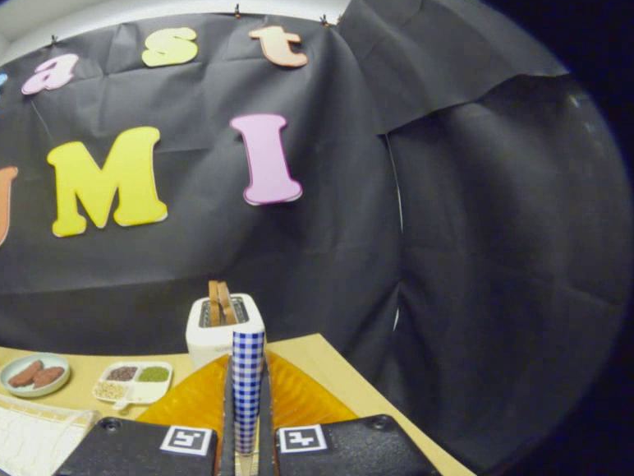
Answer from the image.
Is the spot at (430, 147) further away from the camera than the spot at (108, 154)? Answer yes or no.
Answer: yes
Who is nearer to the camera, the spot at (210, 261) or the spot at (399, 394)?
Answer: spot at (210, 261)
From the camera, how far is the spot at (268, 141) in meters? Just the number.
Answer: 0.694
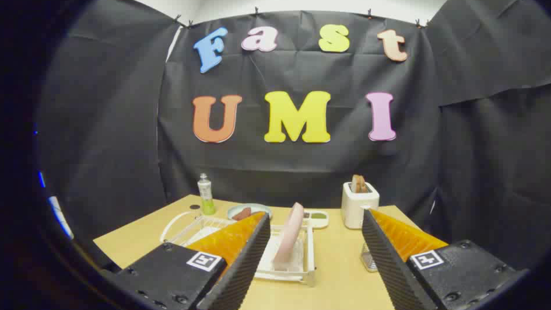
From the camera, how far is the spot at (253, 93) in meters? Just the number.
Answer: 0.991
